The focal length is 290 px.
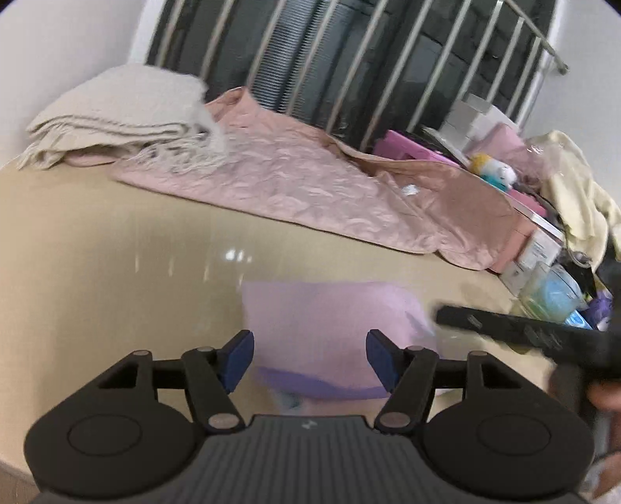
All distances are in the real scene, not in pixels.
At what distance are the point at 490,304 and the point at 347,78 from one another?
2.332 ft

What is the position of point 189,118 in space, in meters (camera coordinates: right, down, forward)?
(-0.176, -0.196, 0.372)

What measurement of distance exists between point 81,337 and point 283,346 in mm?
145

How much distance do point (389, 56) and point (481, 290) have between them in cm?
77.1

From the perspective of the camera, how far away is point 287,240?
34.1cm

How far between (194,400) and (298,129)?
32.87 inches

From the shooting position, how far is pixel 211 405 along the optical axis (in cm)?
6.4

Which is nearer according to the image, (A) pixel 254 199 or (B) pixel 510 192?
(A) pixel 254 199

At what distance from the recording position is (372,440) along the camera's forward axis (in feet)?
0.166

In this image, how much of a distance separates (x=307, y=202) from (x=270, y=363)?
286 millimetres

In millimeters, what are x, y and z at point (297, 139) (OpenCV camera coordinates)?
(-36, -312, 778)

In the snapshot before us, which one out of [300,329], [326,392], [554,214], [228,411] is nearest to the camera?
[228,411]

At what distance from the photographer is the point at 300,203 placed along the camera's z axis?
41.8 cm

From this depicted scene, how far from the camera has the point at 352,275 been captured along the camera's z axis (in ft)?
1.065

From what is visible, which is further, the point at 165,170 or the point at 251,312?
the point at 165,170

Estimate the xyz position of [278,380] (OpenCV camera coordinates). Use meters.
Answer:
(-0.021, 0.085, 0.180)

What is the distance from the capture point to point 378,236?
1.388 feet

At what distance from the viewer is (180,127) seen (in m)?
0.359

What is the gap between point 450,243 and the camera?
20.65 inches

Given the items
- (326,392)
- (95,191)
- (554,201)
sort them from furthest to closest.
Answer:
(554,201) → (95,191) → (326,392)

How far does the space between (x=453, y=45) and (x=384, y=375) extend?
108.4 centimetres

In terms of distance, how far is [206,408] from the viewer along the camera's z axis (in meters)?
0.062

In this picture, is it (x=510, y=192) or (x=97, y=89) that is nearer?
(x=97, y=89)
